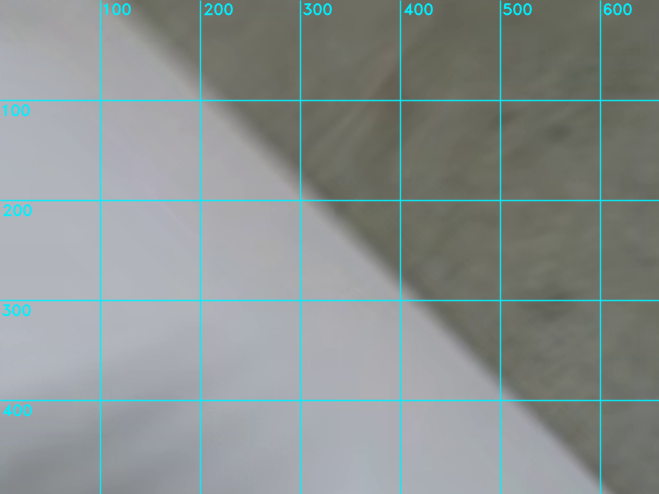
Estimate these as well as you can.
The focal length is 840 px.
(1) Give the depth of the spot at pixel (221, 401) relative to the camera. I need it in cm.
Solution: 44.7
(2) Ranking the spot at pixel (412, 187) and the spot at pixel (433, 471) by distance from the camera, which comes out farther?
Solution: spot at pixel (412, 187)
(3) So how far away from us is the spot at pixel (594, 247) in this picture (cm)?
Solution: 62.6
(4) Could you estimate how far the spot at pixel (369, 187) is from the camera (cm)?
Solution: 69.4
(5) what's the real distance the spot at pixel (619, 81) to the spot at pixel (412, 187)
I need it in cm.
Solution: 16.8
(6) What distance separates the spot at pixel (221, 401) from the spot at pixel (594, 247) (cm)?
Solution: 31.1
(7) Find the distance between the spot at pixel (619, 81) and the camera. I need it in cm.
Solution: 60.0
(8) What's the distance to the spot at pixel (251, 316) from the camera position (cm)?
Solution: 52.6
